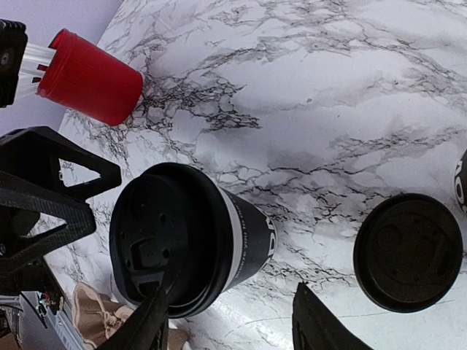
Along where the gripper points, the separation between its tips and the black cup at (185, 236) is 2.3 centimeters.
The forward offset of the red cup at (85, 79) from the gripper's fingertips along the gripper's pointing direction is 25.7 centimeters.
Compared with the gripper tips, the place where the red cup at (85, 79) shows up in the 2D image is higher.
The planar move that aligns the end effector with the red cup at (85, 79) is 19.5 centimeters left and 7.5 centimeters up.
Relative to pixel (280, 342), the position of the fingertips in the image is higher.
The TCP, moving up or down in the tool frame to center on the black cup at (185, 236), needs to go 1.5 centimeters up.
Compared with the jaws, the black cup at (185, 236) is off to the left.
